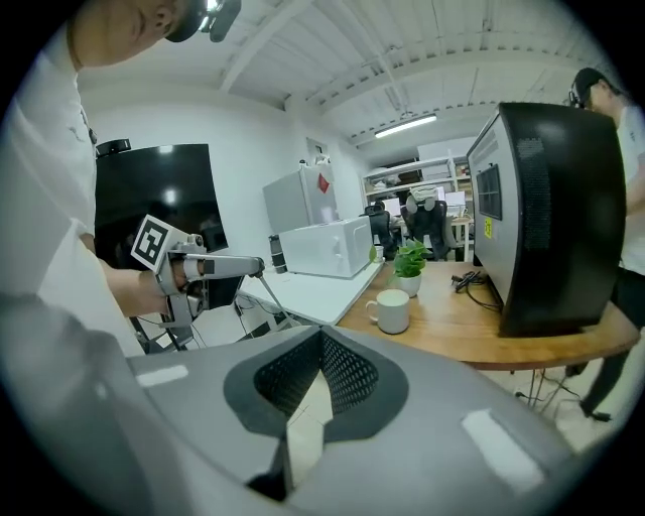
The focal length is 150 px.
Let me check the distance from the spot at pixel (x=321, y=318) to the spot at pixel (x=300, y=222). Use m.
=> Roughly 0.99 metres in a straight line.
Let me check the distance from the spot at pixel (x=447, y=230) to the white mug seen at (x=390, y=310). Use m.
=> Roughly 1.64 metres in a straight line.
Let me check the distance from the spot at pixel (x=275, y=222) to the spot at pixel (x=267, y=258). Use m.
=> Roughly 0.37 metres in a straight line.
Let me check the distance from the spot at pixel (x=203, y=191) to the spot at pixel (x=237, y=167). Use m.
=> Roughly 0.61 metres in a straight line.
